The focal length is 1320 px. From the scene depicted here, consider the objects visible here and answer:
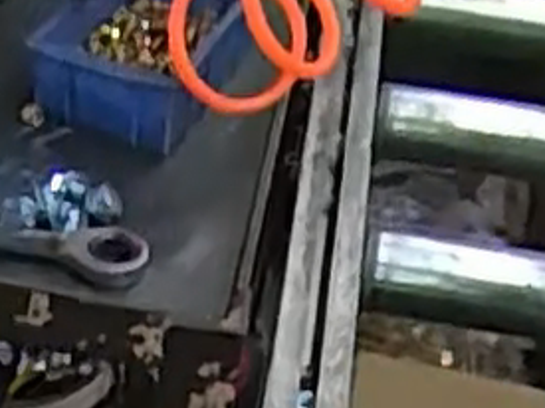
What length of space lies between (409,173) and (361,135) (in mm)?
744

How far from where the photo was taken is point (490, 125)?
866 millimetres

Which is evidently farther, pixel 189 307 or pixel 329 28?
pixel 329 28

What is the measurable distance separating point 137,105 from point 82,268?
4.86 inches

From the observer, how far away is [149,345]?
637 mm

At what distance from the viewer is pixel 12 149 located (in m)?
0.752

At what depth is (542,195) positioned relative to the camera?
1235mm

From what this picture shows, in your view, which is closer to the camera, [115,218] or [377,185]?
[115,218]

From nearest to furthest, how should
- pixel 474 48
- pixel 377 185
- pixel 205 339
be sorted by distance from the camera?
pixel 205 339, pixel 474 48, pixel 377 185

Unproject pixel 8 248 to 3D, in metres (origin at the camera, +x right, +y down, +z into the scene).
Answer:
(-0.133, 0.022, 0.658)

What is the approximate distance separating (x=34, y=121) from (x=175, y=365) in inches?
7.29

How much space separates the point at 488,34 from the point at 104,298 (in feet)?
1.561

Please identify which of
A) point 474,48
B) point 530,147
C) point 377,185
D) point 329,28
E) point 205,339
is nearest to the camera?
point 205,339

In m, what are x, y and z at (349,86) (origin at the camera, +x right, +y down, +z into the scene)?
(0.049, -0.076, 0.861)

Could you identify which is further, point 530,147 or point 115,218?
point 530,147

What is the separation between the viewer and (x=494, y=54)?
3.383 feet

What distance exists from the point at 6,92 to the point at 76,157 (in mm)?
57

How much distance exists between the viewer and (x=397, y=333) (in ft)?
4.198

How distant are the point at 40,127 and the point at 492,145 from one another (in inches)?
11.81

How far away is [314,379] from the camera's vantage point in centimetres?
64.6

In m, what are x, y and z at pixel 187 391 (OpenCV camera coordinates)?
(-0.042, 0.093, 0.656)

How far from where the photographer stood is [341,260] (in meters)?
0.696

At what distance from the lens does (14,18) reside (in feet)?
2.460
